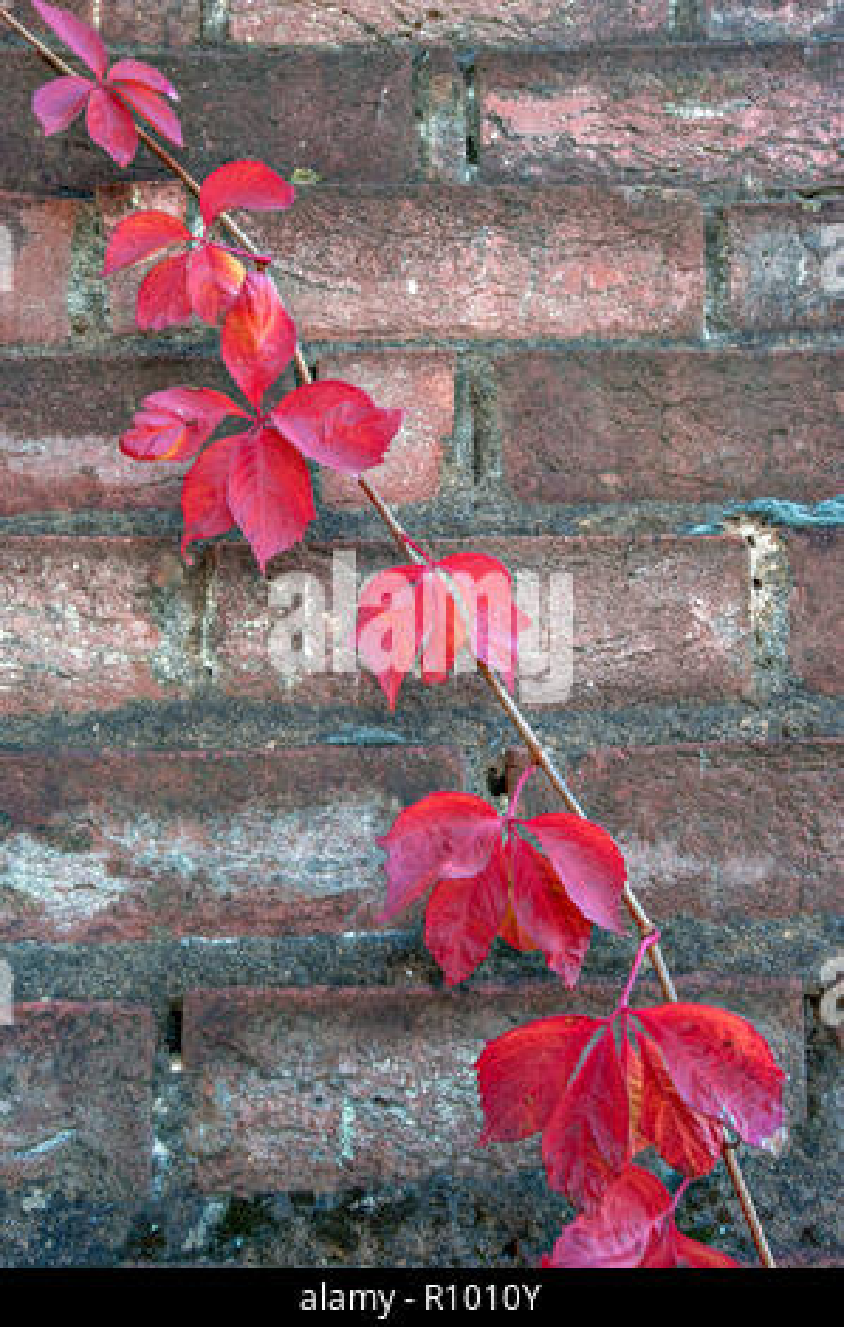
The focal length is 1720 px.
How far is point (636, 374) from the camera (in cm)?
63.6
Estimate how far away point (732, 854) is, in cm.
61.8
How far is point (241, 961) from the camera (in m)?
0.614
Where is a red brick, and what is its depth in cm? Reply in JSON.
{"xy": [382, 1079], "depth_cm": 60.4}
